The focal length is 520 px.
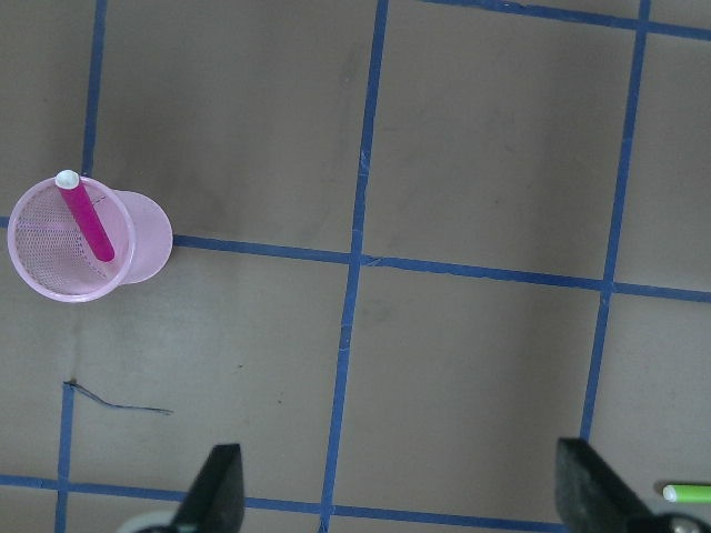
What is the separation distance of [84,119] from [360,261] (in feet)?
0.90

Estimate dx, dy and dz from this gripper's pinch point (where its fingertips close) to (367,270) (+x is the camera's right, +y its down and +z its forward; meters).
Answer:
(-0.003, -0.056, 0.307)

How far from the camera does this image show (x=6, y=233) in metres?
0.47

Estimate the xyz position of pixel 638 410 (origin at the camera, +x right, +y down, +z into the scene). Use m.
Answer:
(0.264, 0.134, 0.483)

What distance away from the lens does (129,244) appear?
37.1 cm

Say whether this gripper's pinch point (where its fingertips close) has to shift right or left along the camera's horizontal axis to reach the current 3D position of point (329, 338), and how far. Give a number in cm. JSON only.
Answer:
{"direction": "left", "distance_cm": 3.7}

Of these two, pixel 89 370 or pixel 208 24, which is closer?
pixel 208 24

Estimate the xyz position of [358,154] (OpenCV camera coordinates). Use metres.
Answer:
(0.001, -0.101, 0.459)

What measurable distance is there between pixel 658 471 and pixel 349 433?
0.30 meters

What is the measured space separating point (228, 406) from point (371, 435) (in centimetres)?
13.6

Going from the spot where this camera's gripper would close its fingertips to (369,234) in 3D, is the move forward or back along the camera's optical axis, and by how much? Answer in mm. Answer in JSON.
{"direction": "forward", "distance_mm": 305}

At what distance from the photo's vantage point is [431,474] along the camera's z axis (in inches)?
19.08

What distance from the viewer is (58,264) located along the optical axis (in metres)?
0.41

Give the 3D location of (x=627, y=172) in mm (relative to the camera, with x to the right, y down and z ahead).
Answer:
(244, -87, 465)

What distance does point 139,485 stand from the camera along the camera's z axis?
485 mm

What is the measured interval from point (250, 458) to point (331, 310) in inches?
6.26

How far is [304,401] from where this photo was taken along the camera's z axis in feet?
1.57

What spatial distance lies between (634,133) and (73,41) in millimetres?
505

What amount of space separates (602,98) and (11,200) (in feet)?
1.77

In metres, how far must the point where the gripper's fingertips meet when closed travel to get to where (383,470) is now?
0.35

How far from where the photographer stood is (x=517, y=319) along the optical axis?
0.47 m

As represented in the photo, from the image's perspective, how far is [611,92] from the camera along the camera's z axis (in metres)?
0.46

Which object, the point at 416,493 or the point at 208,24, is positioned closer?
the point at 208,24

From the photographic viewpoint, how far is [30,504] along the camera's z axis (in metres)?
0.48
